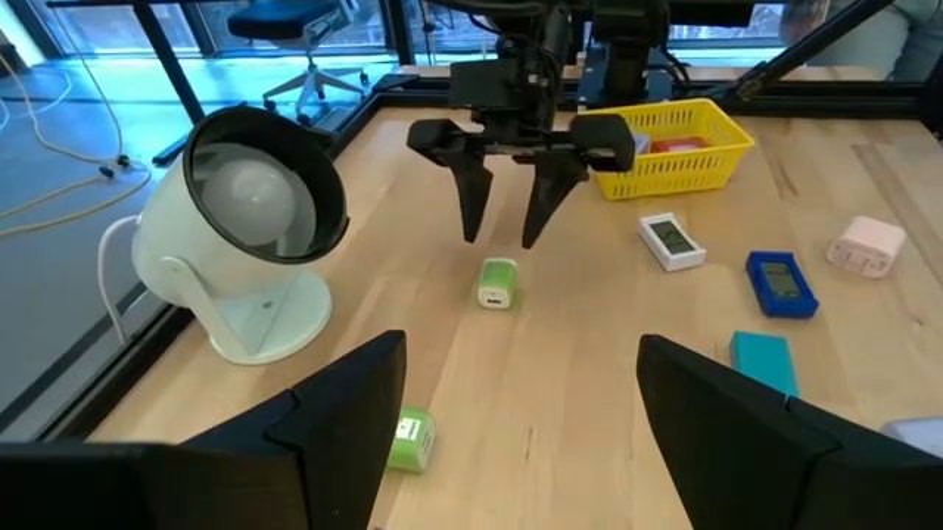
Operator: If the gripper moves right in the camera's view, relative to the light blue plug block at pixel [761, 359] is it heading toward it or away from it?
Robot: toward it
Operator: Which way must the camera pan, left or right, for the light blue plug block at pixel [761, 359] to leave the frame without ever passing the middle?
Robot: left
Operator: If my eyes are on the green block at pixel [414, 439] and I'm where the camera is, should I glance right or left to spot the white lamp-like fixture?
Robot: left
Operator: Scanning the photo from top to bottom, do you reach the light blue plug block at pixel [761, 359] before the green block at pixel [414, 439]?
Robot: yes
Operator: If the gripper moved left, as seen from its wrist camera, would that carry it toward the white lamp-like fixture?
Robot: yes
